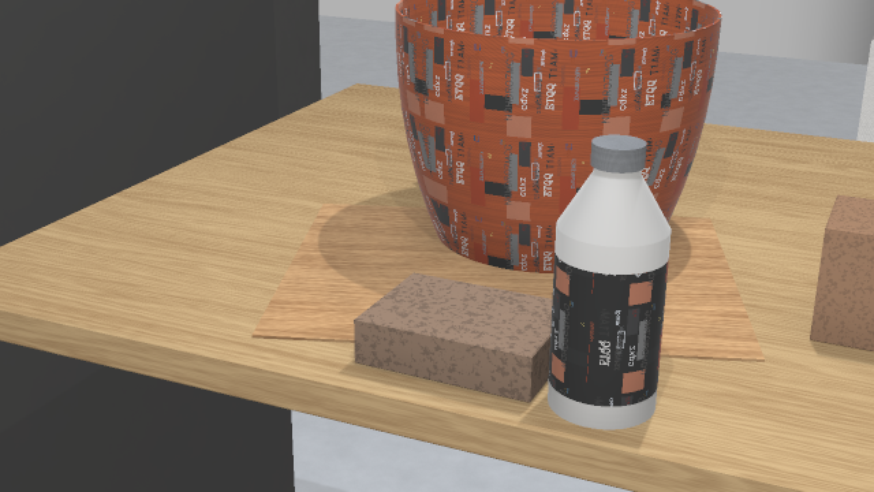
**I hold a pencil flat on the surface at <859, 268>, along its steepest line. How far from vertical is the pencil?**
0 degrees.

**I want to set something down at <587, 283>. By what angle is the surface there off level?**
90 degrees.

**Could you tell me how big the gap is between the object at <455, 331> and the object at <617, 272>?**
0.2 inches.

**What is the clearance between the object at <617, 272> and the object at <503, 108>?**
5.2 inches.

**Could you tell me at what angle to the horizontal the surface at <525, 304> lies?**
0 degrees.

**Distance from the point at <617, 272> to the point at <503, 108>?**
8.4 inches.

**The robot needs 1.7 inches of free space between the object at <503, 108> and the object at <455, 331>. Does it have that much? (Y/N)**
Y.

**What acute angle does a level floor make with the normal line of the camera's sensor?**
21 degrees.

